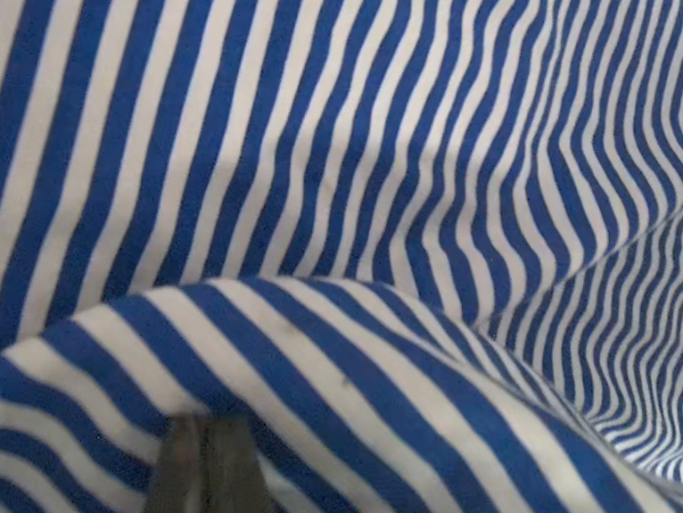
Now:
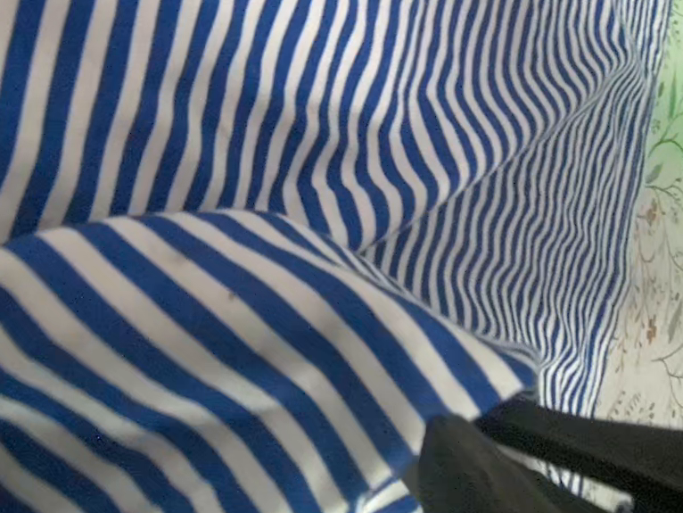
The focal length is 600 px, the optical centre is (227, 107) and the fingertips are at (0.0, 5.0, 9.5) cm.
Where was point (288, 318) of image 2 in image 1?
[404, 412]
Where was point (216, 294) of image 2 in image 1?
[330, 378]
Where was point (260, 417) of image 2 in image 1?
out of view
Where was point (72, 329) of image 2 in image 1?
[178, 399]
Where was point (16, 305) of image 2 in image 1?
[120, 369]
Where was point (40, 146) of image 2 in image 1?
[137, 200]
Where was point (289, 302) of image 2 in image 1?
[407, 395]
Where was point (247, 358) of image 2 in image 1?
[356, 449]
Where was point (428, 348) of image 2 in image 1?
[574, 476]
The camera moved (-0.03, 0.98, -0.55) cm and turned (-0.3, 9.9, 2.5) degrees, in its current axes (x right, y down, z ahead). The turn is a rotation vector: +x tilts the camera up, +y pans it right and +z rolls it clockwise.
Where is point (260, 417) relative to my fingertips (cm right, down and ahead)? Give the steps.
In image 1: out of view, so can't triangulate
Estimated depth ≈ 11.0 cm
Right of the camera ≈ 0.6 cm
Down from the camera ≈ 5.3 cm
Offset = (right, down, depth) − fingertips = (0.6, 5.3, 11.0) − (0.0, 5.0, 9.5) = (0.6, 0.3, 1.5) cm
Is that point where the fingertips would close? maybe
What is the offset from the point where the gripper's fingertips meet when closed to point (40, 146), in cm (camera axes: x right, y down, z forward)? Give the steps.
In image 1: (137, 200)
Lens distortion: small
Without the rotation = (137, 200) rotated by (0.3, -9.9, -2.5) degrees = (32, 207)
Parallax in y = 207 − 146 = 61 px
Pixels from centre = 207 − 107 = 100 px
Depth = (focal length × move down − pixels from centre × move ahead) ÷ parallax = (600 × 0.98 − 100 × (-0.55)) ÷ 61 = (588 − (-55)) ÷ 61 = 643 ÷ 61 = 10.5 cm
Right of the camera = (x − centre x) × depth ÷ focal length = (40 − 227) × 10.5 ÷ 600 = -3.3 cm
Down from the camera = (y − centre y) × depth ÷ focal length = (146 − 107) × 10.5 ÷ 600 = 0.7 cm
Offset = (right, down, depth) − fingertips = (-3.3, 0.7, 10.5) − (0.0, 5.0, 9.5) = (-3.3, -4.3, 1.0) cm
Is that point where the fingertips would close? no
